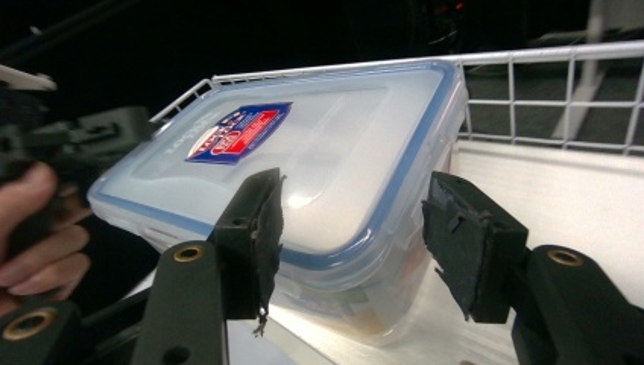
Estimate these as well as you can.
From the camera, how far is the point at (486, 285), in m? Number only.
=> 0.076
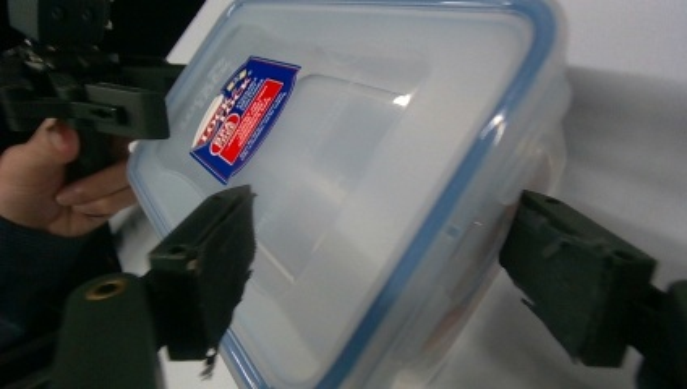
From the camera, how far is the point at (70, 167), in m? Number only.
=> 0.206
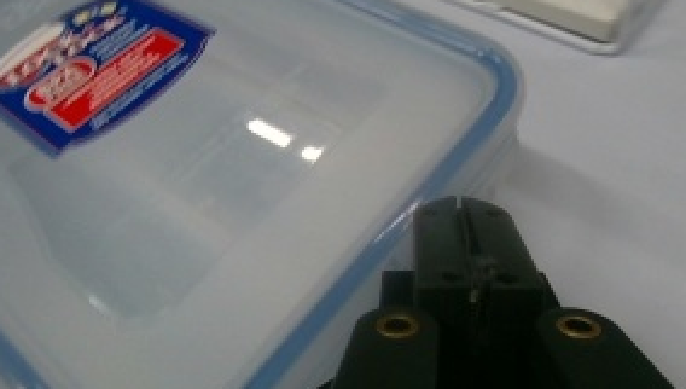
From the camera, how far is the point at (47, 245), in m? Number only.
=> 0.205
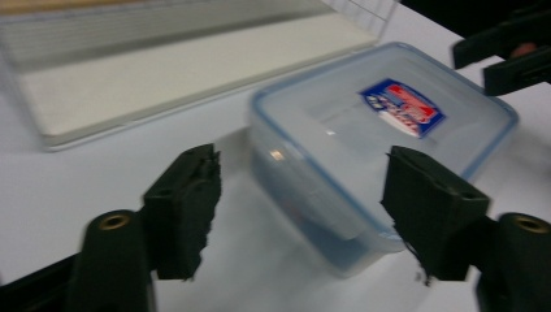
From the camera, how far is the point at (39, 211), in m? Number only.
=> 0.176
